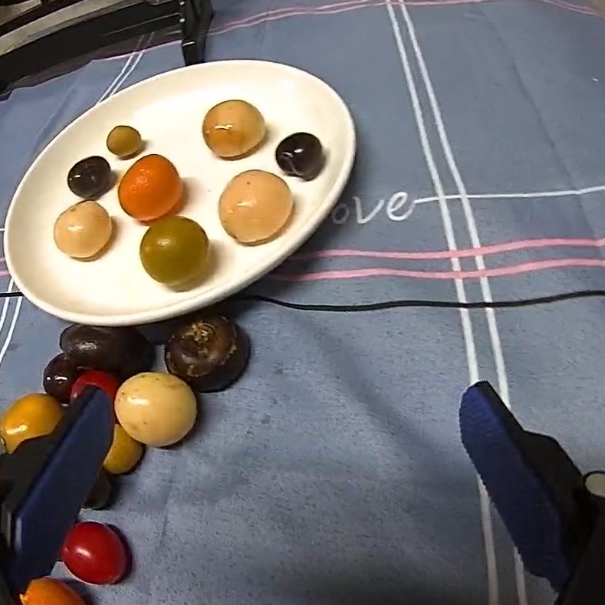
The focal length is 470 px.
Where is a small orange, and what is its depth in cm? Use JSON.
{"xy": [149, 190], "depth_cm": 28.9}
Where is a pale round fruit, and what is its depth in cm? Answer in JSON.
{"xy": [157, 405], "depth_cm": 20.2}
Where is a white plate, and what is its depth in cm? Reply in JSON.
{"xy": [106, 290], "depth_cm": 28.1}
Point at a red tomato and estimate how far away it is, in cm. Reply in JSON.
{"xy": [93, 550], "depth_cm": 16.9}
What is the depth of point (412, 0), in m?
0.427
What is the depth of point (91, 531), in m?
0.178
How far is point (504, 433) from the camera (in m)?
0.087
